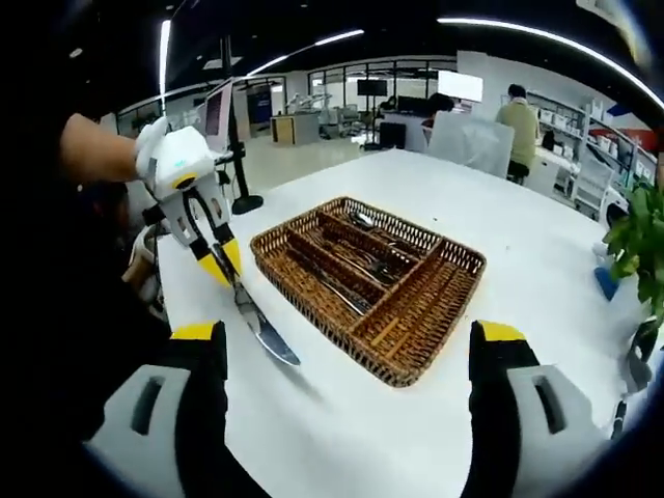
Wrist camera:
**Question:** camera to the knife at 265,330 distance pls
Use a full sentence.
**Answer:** In this image, the depth of the knife at 265,330 is roughly 7.0 inches.

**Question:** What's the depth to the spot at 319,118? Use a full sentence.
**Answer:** The photo places the spot at 319,118 at a depth of 195.6 inches.

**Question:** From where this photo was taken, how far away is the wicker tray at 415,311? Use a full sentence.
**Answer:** In camera coordinates, the wicker tray at 415,311 has a depth of 11.7 inches.

